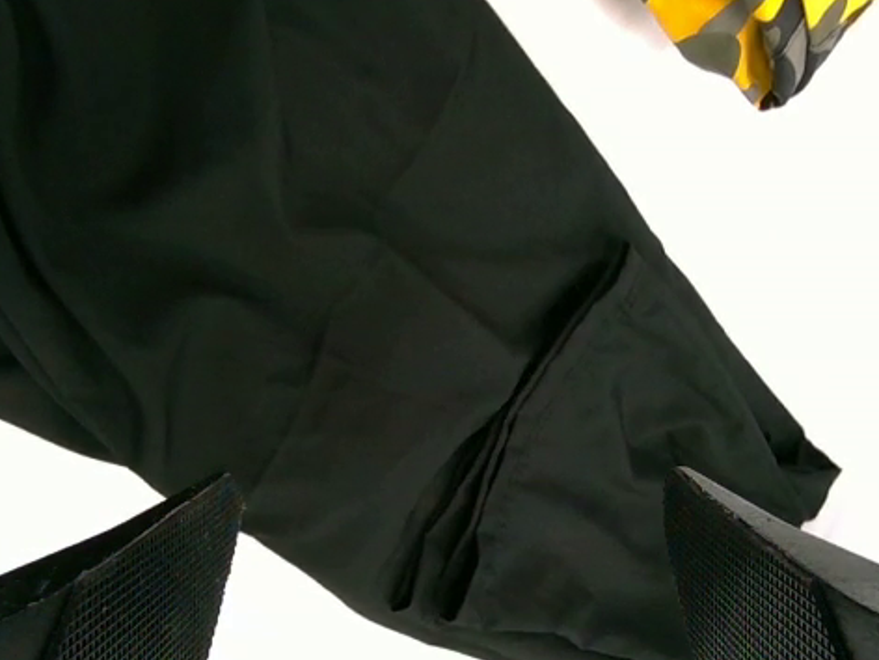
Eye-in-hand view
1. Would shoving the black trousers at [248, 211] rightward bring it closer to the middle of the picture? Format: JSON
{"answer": "yes"}
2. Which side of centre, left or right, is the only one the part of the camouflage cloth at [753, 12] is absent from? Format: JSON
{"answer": "left"}
